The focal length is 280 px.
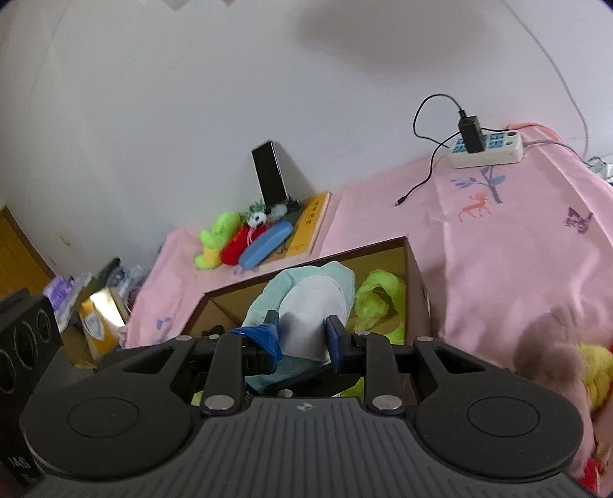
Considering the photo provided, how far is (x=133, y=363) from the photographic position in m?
0.067

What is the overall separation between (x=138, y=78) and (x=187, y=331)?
2.476 ft

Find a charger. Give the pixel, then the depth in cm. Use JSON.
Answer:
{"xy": [471, 134], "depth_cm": 44.7}

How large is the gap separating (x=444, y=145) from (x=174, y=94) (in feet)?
2.364

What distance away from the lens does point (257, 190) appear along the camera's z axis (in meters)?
0.801

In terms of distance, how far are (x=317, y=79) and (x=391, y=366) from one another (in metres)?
0.648

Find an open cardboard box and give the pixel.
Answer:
(415, 268)

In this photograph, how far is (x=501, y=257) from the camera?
312mm

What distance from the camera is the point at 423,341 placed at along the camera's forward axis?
0.088m

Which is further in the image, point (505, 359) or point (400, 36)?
point (400, 36)

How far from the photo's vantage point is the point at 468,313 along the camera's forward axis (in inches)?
11.04

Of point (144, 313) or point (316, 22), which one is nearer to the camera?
point (316, 22)

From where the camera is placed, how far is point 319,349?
13.0 cm

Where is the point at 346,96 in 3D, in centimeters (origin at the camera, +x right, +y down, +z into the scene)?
(9.1, -34.9, 57.8)

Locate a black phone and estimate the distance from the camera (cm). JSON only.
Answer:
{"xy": [270, 174], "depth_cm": 70.6}

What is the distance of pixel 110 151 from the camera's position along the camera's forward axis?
32.60 inches

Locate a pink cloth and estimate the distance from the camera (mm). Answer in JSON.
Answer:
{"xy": [517, 249], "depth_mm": 302}

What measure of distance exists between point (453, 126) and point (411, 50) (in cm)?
20.1

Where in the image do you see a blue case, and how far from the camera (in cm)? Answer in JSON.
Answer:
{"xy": [264, 243], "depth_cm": 64.8}

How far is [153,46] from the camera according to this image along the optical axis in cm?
55.9

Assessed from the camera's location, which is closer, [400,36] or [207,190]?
[400,36]

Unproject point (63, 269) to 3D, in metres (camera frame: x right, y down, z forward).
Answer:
(-1.902, 0.148, 1.633)
